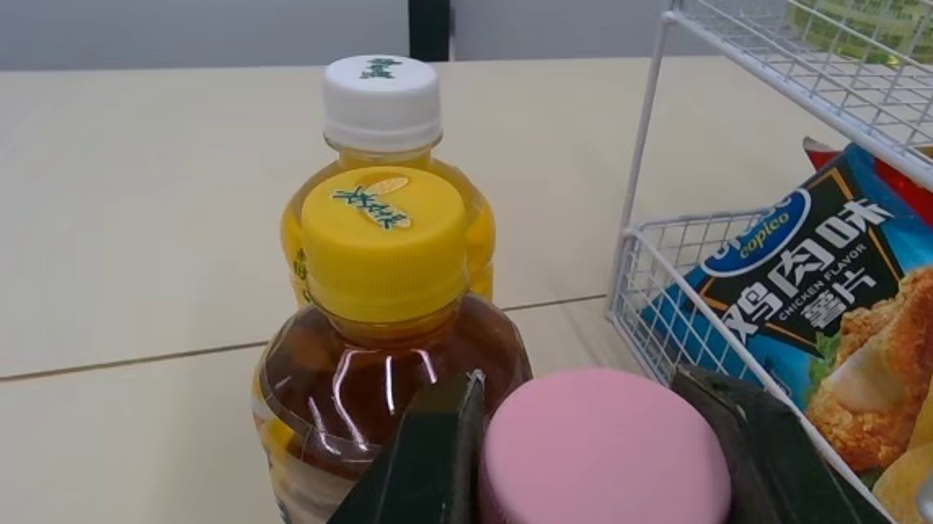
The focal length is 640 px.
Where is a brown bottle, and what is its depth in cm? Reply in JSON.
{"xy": [393, 322], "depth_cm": 11.0}
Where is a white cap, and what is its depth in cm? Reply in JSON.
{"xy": [379, 97], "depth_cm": 15.5}
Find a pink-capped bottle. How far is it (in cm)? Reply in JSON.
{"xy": [604, 485], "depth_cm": 7.4}
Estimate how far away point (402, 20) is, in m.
0.724
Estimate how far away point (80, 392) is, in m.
0.283
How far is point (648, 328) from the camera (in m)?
0.304
